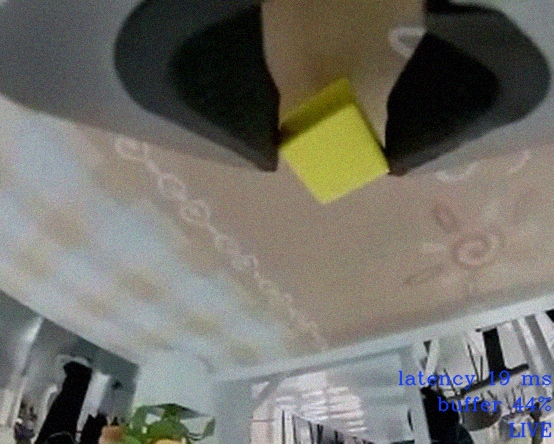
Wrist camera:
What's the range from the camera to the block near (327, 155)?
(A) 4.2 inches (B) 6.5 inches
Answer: (A)
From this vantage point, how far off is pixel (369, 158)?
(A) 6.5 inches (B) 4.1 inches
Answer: (B)
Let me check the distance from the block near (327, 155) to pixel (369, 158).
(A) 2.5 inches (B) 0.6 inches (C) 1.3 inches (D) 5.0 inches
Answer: (B)
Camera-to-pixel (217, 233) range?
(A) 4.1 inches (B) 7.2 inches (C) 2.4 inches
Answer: (B)
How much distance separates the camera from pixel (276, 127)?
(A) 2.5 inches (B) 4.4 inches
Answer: (B)
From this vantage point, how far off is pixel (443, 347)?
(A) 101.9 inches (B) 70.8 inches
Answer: (B)
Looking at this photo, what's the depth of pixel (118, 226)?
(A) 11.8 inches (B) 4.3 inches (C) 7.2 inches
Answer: (C)
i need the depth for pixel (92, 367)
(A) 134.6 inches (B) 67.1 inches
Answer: (B)
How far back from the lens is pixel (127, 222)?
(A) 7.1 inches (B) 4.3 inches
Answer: (A)
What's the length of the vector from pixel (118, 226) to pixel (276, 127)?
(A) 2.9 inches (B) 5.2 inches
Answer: (B)
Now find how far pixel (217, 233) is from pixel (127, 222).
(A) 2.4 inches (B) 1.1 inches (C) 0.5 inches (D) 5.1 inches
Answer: (A)
